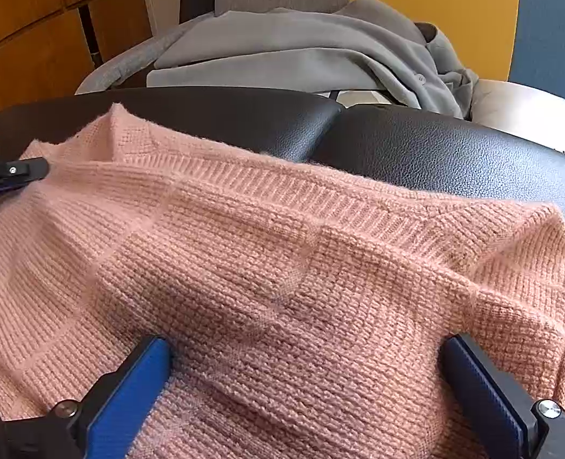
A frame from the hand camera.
> dist the pink knit sweater at column 317, row 272 to the surface at column 112, row 256? I need it in cm.
7.7
> Of the two, the surface at column 286, row 93 and the surface at column 437, row 339, which is closest to the camera?
surface at column 437, row 339
> Guess how far the pink knit sweater at column 317, row 272 is from the lens. I need it in cm.
10.4
> Need the farther of the surface at column 380, row 442 and the surface at column 175, row 238 from the camera.
surface at column 175, row 238
> How far away does the surface at column 41, row 290 sit from the point where this was shot? I need it in cm.
11.7
> Which lies at a shorter distance from the camera: the surface at column 217, row 398 or the surface at column 112, row 256?
surface at column 217, row 398
